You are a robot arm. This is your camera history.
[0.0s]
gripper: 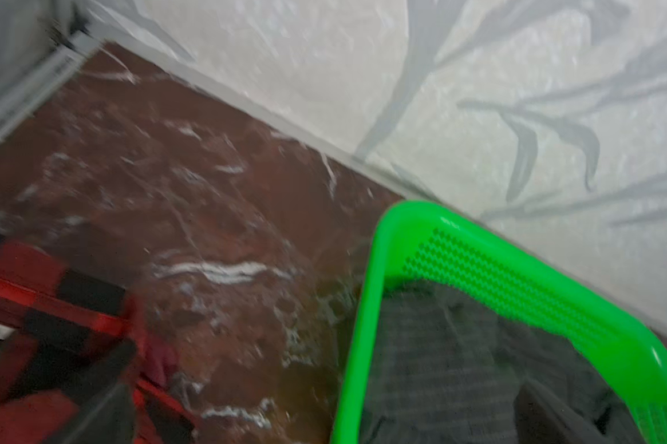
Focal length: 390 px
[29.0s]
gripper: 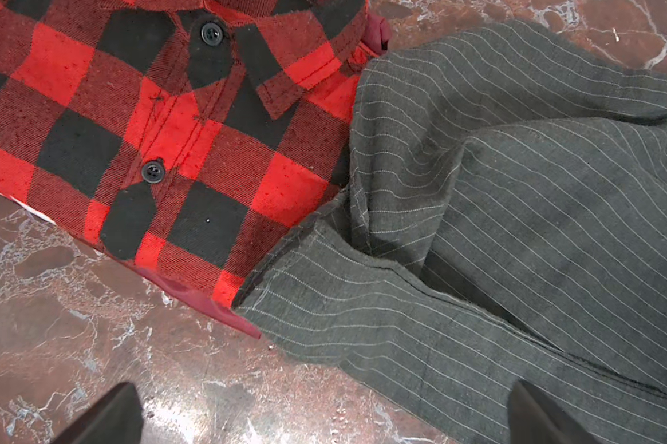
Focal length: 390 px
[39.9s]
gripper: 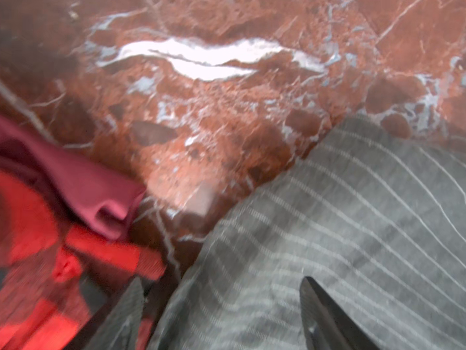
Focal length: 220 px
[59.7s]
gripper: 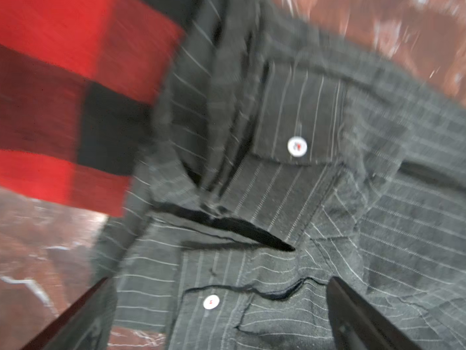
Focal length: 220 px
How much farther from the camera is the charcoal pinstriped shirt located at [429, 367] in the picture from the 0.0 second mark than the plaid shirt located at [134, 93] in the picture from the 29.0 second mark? 11.7 cm
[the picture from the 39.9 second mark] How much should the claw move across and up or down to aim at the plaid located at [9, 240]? left by 7.8 cm; up by 2.7 cm
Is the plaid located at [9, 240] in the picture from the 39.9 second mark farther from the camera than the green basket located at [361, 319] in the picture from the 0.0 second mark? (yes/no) no
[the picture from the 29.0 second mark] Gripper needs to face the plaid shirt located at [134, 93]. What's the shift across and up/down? left by 10.9 cm; up by 3.1 cm
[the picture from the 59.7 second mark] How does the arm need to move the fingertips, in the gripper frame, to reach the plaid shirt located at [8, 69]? left by 8.0 cm; up by 8.0 cm; forward by 3.1 cm
